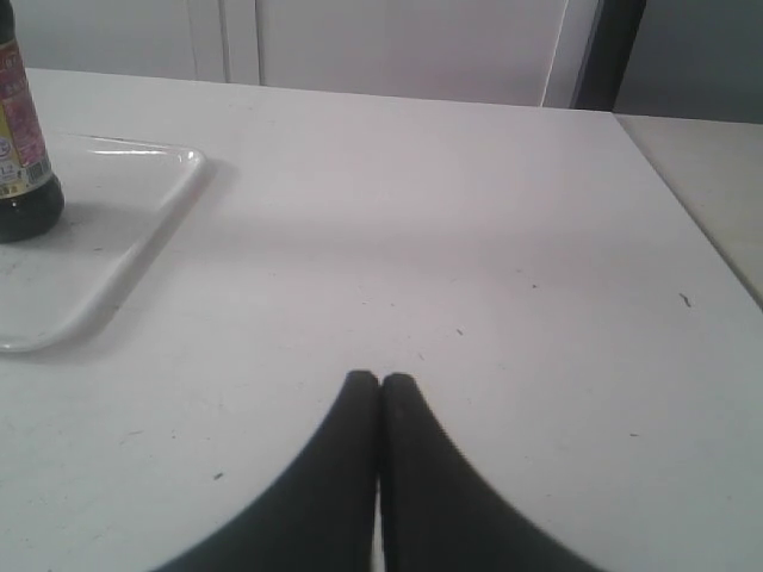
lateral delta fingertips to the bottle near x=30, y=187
Left: 23.6 centimetres.
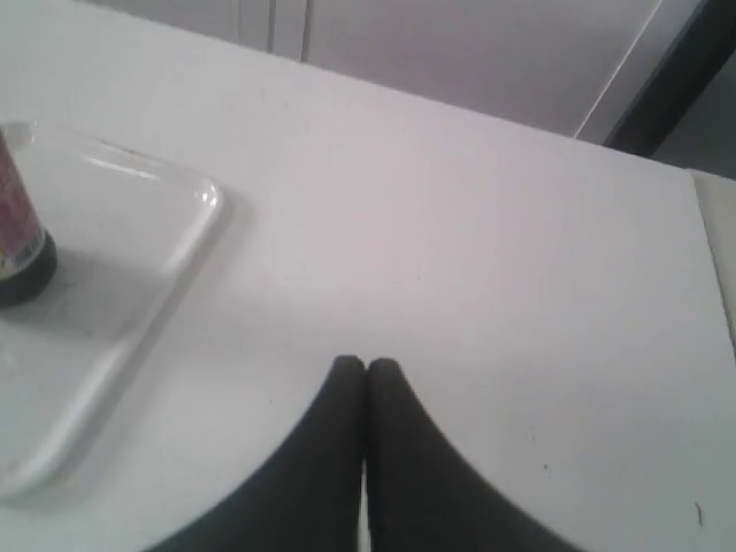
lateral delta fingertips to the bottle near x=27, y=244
Left: 20.2 centimetres.
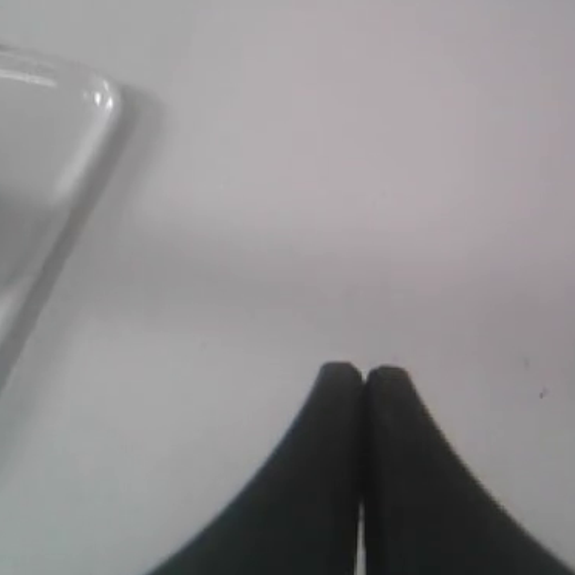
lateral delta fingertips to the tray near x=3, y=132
Left: 21.4 centimetres.
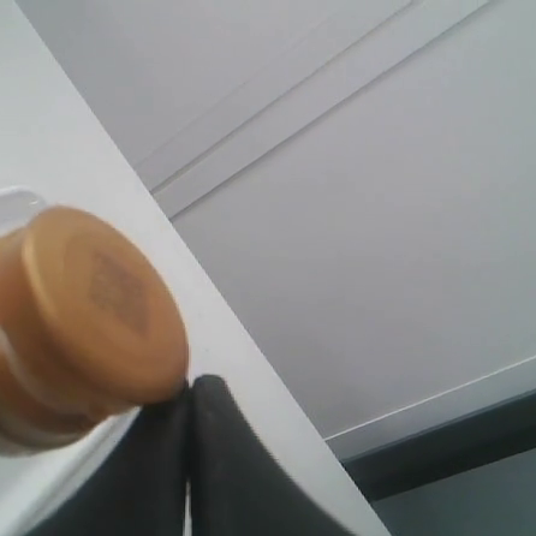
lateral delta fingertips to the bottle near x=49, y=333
Left: 2.3 centimetres.
